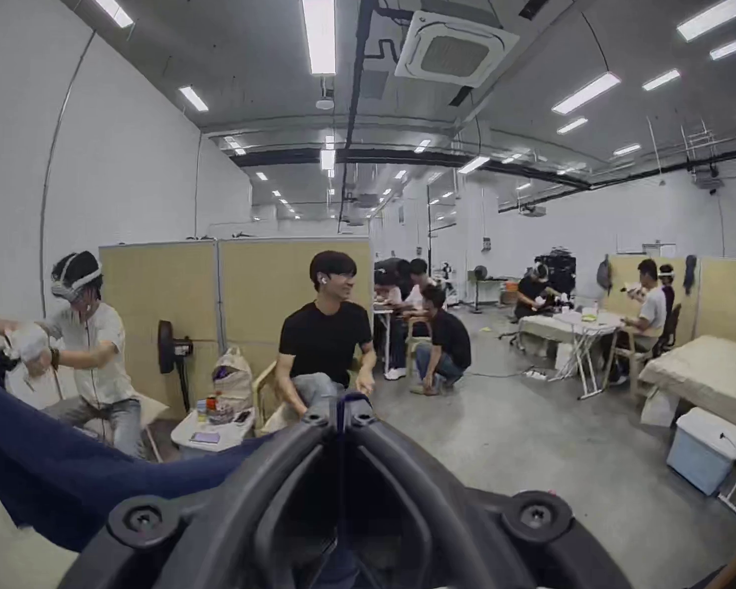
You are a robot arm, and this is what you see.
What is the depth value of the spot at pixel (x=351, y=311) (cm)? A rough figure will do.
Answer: 148
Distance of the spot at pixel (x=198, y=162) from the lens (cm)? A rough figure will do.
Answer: 307
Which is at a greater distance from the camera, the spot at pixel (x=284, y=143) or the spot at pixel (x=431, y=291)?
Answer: spot at pixel (x=284, y=143)
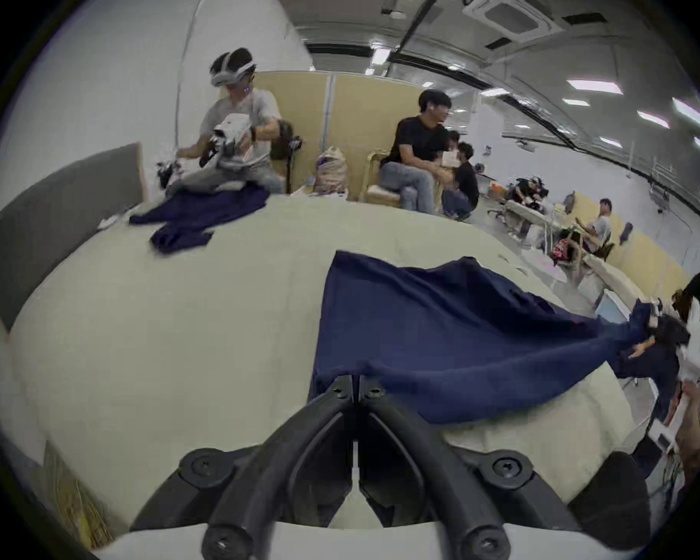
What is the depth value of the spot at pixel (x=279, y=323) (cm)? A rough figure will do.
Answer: 33
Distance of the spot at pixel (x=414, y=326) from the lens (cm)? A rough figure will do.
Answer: 32
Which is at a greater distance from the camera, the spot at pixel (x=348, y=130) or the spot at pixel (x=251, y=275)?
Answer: spot at pixel (x=348, y=130)
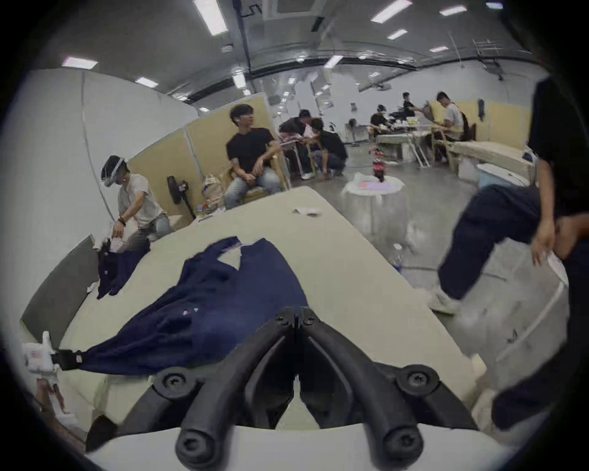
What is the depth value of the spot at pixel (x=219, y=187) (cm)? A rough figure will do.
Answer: 183
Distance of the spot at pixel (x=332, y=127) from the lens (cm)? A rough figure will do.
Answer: 641
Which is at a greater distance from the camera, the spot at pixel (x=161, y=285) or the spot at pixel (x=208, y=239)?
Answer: spot at pixel (x=208, y=239)
